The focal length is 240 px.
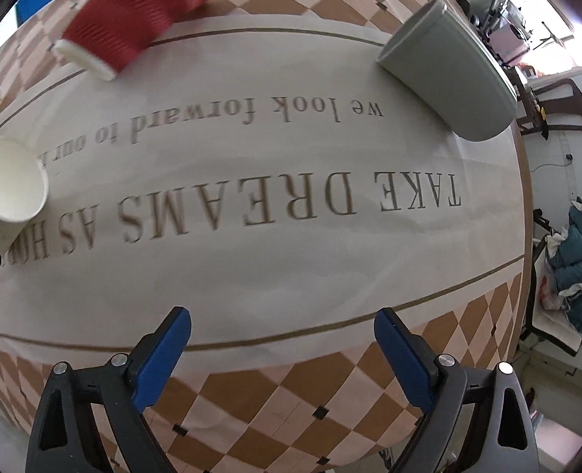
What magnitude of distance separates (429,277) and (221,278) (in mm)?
173

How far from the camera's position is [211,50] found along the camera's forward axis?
0.454 ft

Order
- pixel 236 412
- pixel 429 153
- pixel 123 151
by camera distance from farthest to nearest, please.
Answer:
pixel 429 153 > pixel 236 412 > pixel 123 151

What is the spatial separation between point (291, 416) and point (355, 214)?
180 millimetres

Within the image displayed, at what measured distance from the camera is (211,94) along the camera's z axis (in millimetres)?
142

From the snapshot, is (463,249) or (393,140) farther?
(463,249)

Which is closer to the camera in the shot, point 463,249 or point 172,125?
point 172,125

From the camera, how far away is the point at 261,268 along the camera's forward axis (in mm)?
156

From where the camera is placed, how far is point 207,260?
0.488 ft

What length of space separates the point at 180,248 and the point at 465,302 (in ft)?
0.906

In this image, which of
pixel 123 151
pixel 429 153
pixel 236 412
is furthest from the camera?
pixel 429 153

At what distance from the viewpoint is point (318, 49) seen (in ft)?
0.508

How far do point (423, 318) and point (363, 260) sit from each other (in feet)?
0.301

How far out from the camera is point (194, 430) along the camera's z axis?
150mm

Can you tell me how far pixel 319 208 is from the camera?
0.162 meters

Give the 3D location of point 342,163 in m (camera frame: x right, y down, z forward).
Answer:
(0.037, -0.052, 0.163)

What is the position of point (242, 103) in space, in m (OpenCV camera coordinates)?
(-0.033, -0.094, 0.147)

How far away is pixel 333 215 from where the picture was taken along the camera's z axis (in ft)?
0.538

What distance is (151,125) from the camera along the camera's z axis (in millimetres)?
135

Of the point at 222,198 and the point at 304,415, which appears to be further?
the point at 304,415

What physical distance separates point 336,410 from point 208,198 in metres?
0.212

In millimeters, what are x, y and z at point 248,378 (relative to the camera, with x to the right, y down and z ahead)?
(-32, 109, 158)

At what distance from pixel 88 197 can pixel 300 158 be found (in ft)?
0.524
